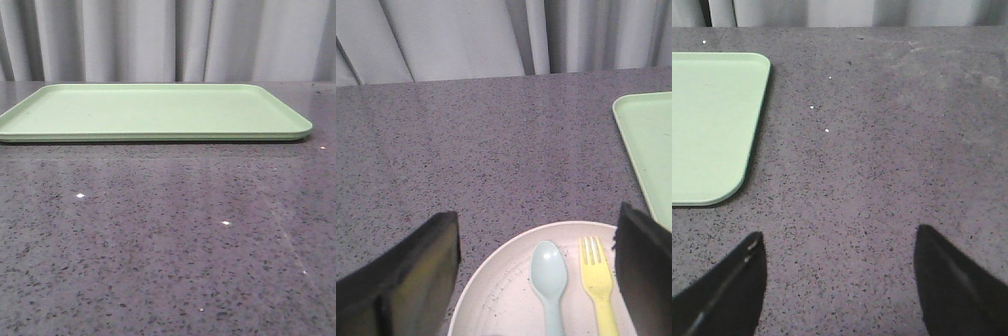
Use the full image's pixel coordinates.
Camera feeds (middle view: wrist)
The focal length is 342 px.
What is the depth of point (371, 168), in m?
0.44
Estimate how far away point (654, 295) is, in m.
0.09
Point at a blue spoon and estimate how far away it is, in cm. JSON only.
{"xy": [549, 277], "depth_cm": 30.4}
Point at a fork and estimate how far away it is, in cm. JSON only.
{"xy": [598, 283], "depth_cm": 29.8}
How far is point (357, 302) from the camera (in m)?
0.06
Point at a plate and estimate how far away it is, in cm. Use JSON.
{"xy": [513, 280], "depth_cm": 31.1}
